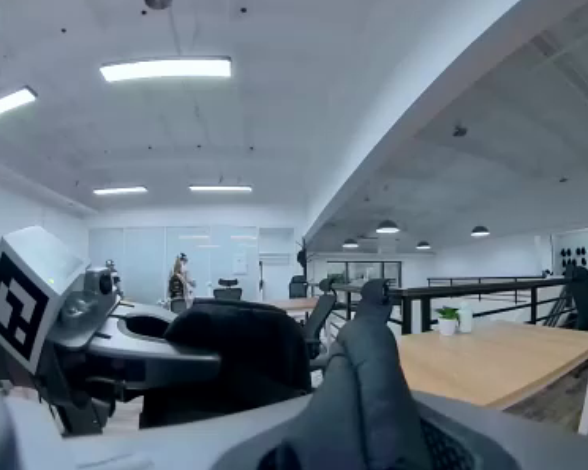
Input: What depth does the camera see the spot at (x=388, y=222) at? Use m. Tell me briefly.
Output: Close to 5.20m.
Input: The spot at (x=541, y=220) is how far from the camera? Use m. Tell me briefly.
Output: Around 4.05m.
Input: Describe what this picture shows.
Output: A wide-angle view of a bright, open office with dark padded gripper parts and a black-and-white marker in the foreground, and a wooden table with a small potted plant, chairs, railings and glass partitions beyond.
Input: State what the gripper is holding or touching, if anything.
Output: The gripper doesn't appear to be holding any object.
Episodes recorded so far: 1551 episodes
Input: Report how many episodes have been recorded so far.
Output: So far, 1551 episodes have been recorded.
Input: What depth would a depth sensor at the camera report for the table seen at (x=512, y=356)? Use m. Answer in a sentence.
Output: The depth is 0.61m.
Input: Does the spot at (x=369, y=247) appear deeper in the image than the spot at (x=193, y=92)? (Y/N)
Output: Y.
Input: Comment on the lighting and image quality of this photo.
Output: The room is brightly lit by ceiling lights with a cool tint, and the image is a little soft with wide-angle distortion.
